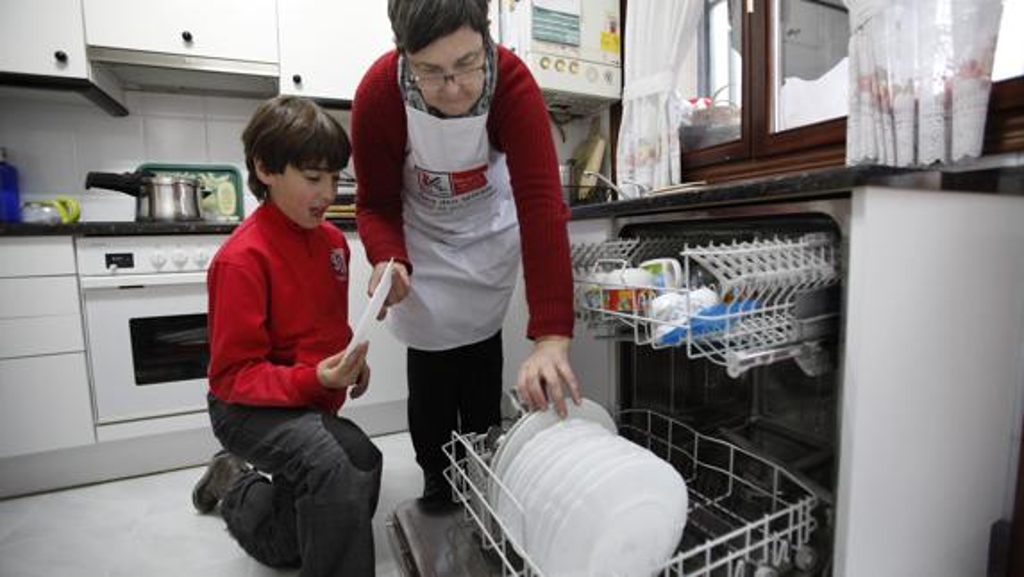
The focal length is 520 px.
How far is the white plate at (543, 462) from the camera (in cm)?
65.3
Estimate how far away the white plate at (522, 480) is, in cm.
67.5
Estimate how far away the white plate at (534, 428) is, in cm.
71.1
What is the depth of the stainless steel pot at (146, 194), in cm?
176.1
